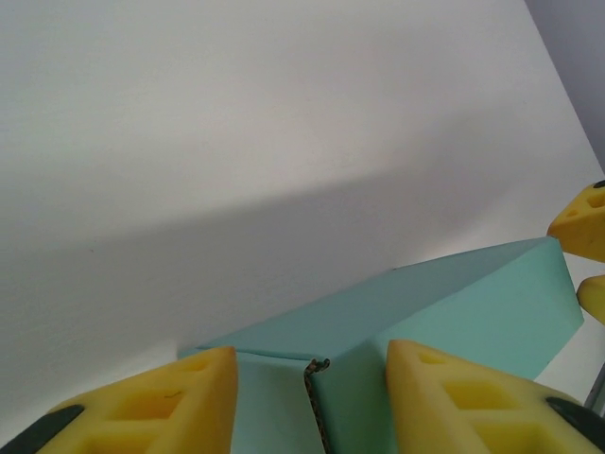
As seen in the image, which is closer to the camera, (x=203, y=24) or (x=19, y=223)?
(x=19, y=223)

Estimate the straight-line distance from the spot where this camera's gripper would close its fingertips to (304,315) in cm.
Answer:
7.0

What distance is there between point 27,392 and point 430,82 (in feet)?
1.180

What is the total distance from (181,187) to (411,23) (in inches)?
11.45

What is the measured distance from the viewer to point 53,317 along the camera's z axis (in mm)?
141

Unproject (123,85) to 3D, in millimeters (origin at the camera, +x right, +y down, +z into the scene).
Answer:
(-85, -68, 178)

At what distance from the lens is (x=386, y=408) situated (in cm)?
9.3

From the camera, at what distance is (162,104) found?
0.614 ft

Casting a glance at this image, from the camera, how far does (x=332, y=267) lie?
0.224 m

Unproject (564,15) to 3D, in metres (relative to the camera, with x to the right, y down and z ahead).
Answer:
(0.404, -0.321, 0.559)

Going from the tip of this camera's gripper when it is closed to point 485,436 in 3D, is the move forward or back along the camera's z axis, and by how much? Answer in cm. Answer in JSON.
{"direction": "back", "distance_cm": 3.6}

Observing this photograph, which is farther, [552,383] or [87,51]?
[552,383]

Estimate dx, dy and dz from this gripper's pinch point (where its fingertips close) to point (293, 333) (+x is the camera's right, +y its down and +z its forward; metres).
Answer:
(-0.004, 0.002, 0.034)

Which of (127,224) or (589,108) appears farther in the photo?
(589,108)

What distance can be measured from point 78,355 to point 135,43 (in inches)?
5.89

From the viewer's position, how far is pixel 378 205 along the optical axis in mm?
261

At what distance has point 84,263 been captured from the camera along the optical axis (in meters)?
0.152

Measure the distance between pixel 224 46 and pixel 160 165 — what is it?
8.8 centimetres

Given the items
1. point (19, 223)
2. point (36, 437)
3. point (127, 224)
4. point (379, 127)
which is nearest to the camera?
point (36, 437)

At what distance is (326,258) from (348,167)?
68 millimetres

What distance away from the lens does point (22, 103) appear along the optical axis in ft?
0.499

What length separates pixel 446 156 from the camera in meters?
0.328

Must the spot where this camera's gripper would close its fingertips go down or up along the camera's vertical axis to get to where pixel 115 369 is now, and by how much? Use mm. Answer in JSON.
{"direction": "down", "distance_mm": 23}

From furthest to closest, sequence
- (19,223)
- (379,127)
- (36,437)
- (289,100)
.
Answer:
(379,127), (289,100), (19,223), (36,437)

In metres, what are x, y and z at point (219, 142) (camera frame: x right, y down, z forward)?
(-0.043, -0.046, 0.201)

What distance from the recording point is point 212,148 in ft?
0.648

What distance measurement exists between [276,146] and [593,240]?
16.1cm
